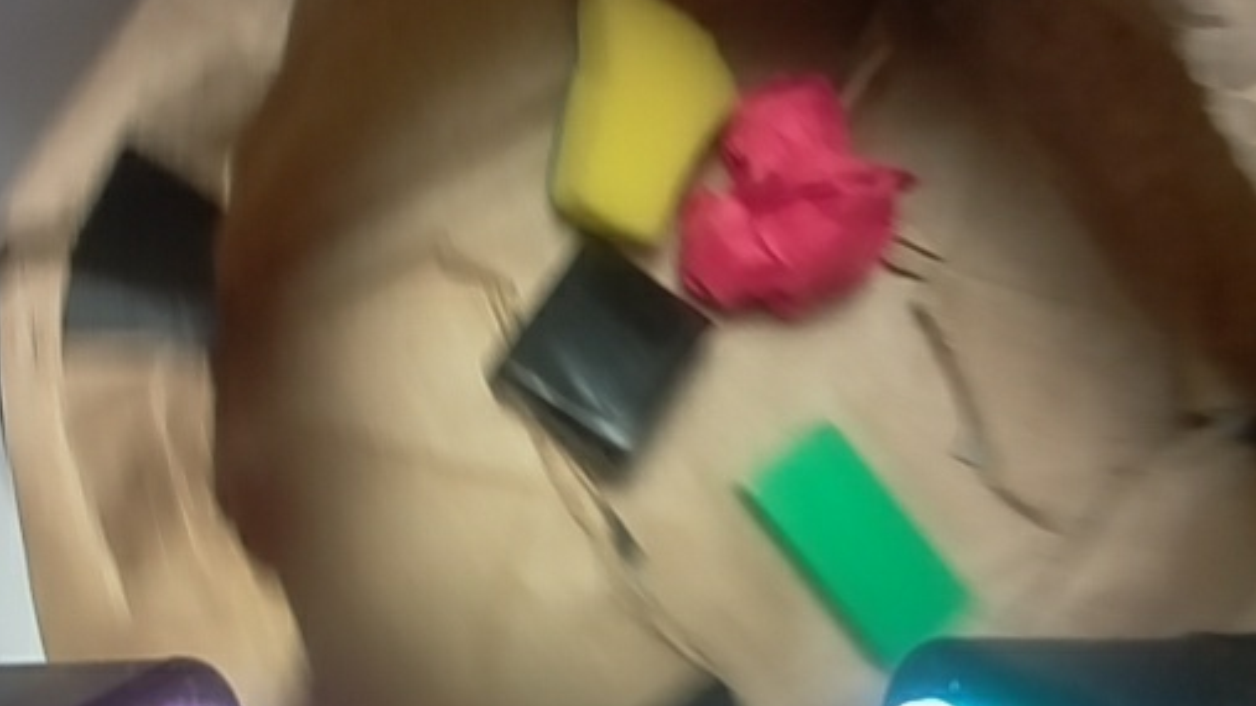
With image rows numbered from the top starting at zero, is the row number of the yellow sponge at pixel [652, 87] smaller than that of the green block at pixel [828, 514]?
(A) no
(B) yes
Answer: B
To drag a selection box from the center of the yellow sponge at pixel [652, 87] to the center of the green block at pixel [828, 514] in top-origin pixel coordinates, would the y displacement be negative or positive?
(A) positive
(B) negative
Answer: A
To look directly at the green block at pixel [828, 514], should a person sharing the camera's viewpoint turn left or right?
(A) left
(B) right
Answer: B
